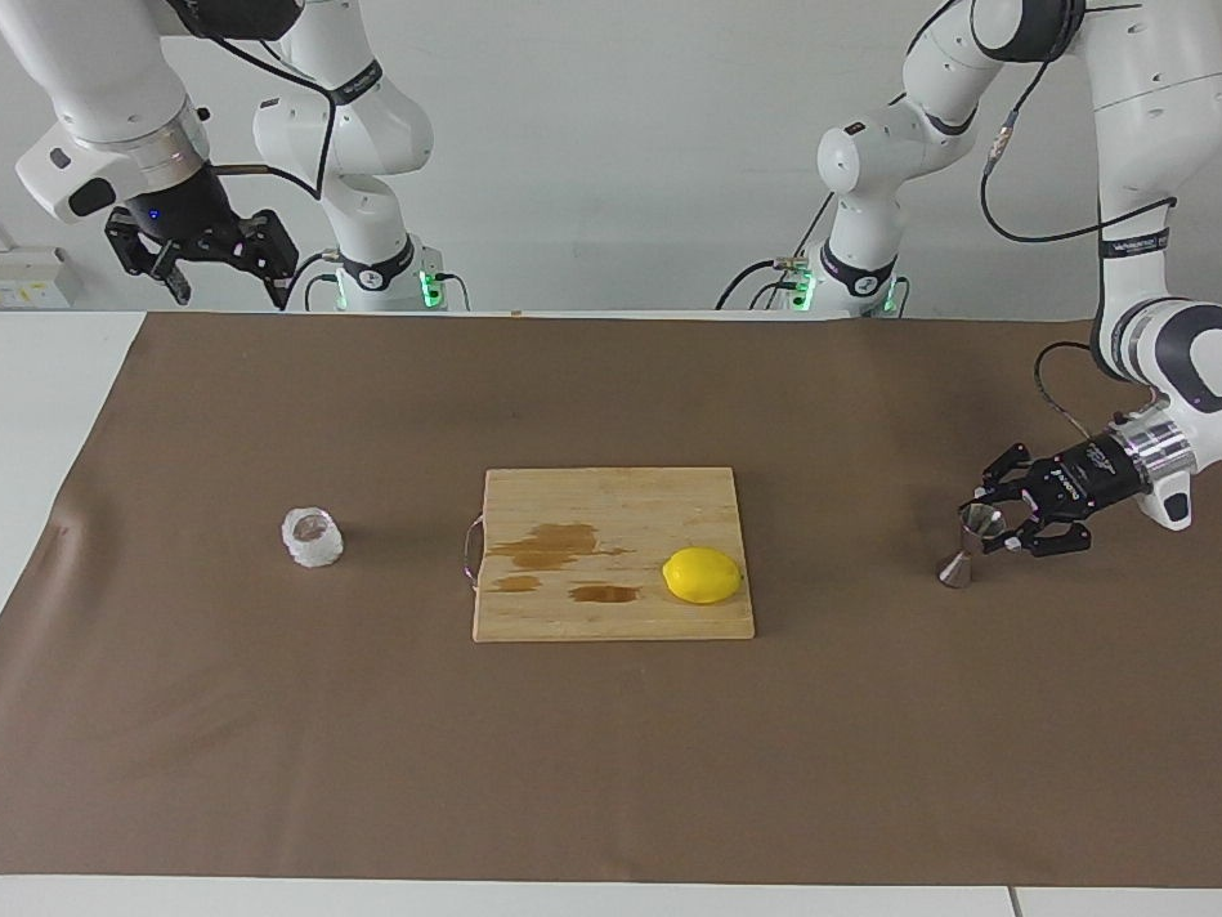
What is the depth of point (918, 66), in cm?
100.5
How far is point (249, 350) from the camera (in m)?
1.202
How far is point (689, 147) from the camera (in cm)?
170.1
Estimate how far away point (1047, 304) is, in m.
2.084
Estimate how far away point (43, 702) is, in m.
0.879
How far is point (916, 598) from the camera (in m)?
0.966
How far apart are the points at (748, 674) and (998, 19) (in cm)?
74.4
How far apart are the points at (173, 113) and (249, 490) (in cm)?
58.0
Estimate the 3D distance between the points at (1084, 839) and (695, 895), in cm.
40.6
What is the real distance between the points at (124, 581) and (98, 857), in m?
0.317
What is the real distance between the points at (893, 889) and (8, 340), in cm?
140.3
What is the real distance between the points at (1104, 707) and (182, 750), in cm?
102.1
